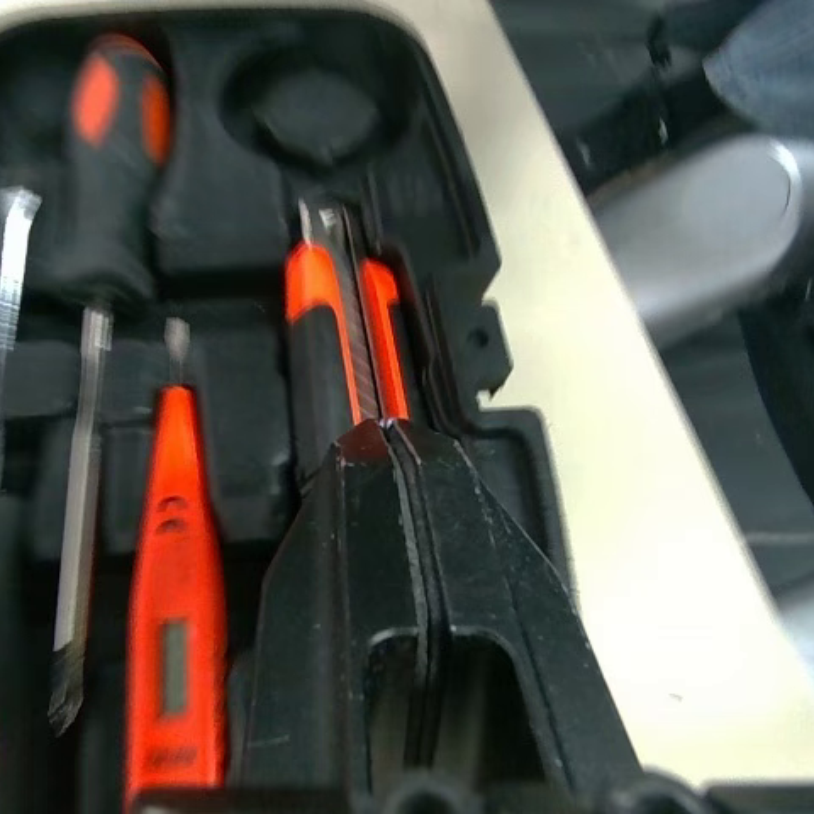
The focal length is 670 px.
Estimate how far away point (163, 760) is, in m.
0.119
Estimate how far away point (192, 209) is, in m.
0.171
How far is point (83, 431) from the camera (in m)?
0.147
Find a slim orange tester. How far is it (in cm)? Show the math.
Pixel: (172, 562)
Edges: (132, 594), (225, 596)
Size in pixels = √((225 − 132)² + (596 − 594)²) = 93 px
Actual size ≈ 1.8 cm
Distance from the camera = focal length × actual size ÷ size in pixels = 670 × 1.8 ÷ 93 = 13.0 cm
